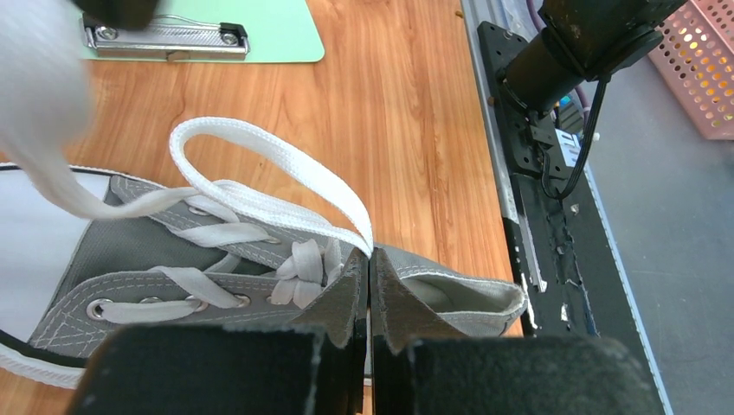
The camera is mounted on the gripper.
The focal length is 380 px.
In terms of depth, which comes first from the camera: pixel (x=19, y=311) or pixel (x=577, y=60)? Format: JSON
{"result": "pixel (x=19, y=311)"}
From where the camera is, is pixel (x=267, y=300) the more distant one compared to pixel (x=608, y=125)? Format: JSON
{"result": false}
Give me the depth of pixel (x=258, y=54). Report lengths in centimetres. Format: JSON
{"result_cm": 27.6}
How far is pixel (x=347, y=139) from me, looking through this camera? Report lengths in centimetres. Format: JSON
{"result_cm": 27.8}
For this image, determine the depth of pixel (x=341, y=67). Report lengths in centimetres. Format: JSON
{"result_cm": 30.9}
